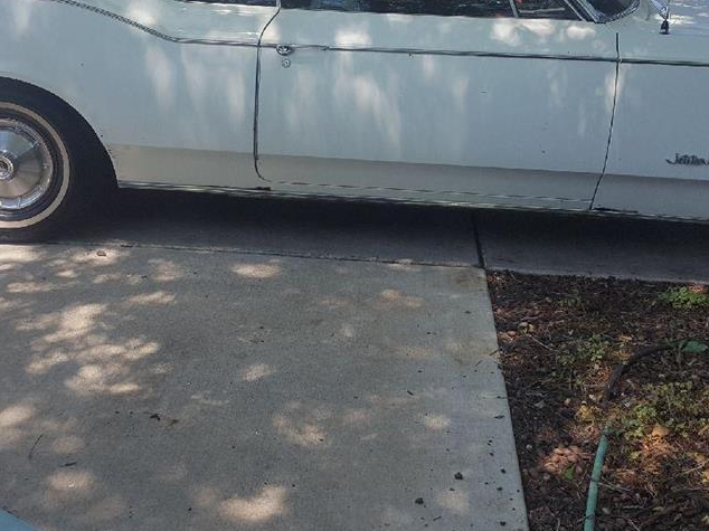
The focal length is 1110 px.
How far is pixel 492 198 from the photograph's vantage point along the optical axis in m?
4.80

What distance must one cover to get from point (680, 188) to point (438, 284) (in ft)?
3.65

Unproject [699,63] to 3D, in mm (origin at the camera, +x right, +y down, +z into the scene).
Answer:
(1434, -841, 4567)

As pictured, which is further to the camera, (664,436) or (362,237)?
(362,237)

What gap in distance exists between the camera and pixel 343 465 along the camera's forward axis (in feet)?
11.5

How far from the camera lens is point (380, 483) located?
135 inches

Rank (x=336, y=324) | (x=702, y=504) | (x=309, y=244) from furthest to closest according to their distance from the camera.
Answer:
(x=309, y=244)
(x=336, y=324)
(x=702, y=504)

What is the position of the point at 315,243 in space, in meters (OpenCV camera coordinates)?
(-0.18, -0.11, 5.20)

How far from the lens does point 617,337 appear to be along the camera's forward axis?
4317 millimetres

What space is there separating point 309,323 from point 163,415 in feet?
2.74

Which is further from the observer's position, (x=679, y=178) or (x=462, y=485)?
(x=679, y=178)

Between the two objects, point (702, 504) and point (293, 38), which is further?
point (293, 38)

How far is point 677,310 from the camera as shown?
4.58 metres

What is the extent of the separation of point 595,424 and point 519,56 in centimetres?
163

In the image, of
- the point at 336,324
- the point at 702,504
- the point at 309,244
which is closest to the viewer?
the point at 702,504

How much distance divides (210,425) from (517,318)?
1.42 m

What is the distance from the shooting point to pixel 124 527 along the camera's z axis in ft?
10.5

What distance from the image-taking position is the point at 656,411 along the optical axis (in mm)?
3787

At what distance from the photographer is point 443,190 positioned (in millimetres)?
4794

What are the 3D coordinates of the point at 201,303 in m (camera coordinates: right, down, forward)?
(-0.62, 0.15, 4.51)

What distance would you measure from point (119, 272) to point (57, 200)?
48 centimetres

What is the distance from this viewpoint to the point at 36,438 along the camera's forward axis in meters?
3.57

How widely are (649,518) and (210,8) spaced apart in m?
2.75
